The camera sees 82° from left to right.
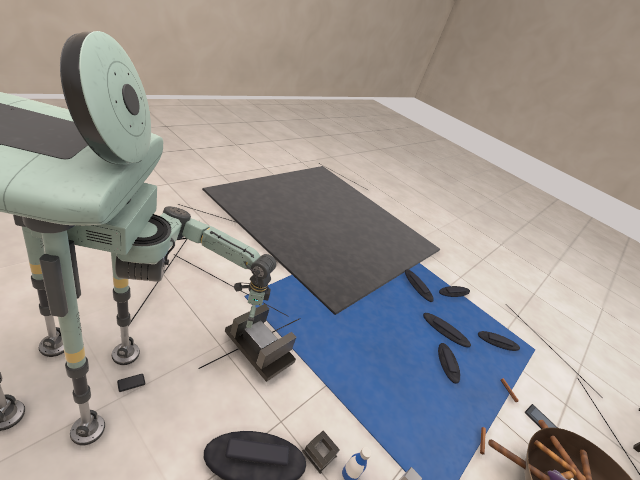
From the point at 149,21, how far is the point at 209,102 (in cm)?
86.4

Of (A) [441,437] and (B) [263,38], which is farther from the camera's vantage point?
(B) [263,38]

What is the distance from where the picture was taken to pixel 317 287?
6.742ft

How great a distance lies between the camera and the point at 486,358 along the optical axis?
2.003 metres

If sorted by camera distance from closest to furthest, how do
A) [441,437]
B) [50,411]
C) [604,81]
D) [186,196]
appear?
1. [50,411]
2. [441,437]
3. [186,196]
4. [604,81]

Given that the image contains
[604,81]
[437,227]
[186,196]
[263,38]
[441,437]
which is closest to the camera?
[441,437]

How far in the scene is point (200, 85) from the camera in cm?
388.5

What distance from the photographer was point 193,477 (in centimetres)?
119.8

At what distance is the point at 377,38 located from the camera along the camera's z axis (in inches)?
211.93

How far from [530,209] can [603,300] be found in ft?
4.615

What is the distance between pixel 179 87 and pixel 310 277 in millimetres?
2760

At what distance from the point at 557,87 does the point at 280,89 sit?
4178mm

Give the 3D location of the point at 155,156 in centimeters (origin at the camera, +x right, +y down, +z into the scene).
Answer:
(-41.3, -21.0, 92.8)

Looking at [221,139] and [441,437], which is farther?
[221,139]

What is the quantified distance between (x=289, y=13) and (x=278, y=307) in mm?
3649

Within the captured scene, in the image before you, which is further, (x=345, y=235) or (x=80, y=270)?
(x=345, y=235)

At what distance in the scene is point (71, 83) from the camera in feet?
2.032

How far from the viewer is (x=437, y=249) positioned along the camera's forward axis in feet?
9.045

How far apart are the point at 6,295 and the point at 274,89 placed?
380.7cm

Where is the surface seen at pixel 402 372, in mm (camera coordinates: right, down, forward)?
(394, 633, 1766)

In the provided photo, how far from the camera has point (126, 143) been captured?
724 millimetres

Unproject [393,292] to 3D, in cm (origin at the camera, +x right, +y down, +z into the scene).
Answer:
(44.2, 31.6, 222.5)

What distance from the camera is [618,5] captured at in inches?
192.14
